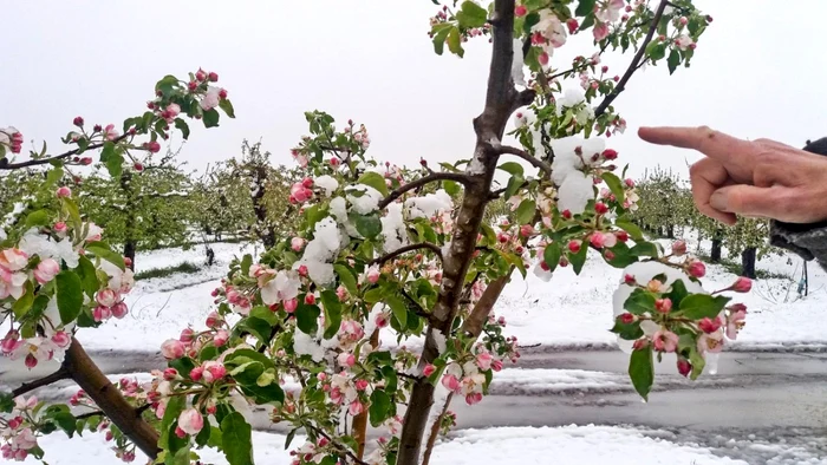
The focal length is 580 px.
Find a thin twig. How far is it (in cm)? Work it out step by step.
Position in the image: (422, 183)
Edge pixels: (379, 202), (466, 175)
Apparent span = √((466 − 379)² + (202 − 175)²) = 91 px
Real span ≈ 8.5 cm
Depth = focal length × real span / apparent span = 580 × 8.5 / 91 = 54.2 cm
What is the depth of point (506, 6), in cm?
47.1
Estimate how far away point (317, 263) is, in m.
0.456
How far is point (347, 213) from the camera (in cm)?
46.0
